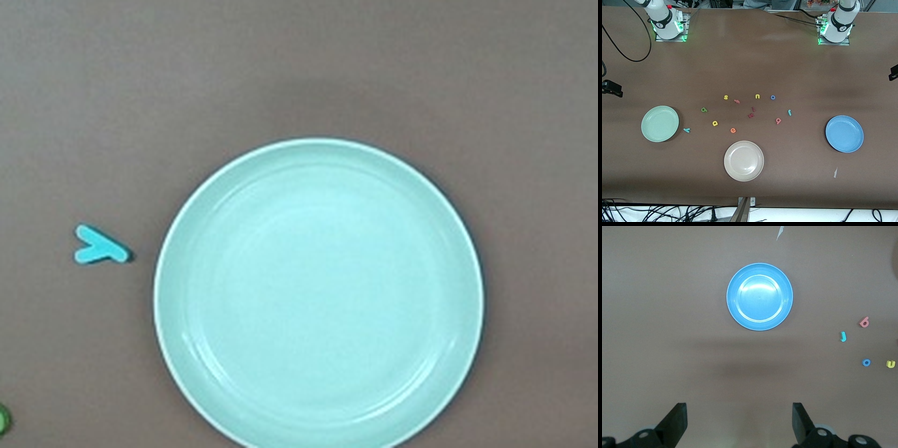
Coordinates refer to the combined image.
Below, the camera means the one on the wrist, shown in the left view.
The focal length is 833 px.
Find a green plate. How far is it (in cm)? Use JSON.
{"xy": [318, 301], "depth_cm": 52.0}
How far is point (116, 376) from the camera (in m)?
0.537
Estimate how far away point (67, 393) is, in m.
0.540
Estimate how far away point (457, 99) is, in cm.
50.0
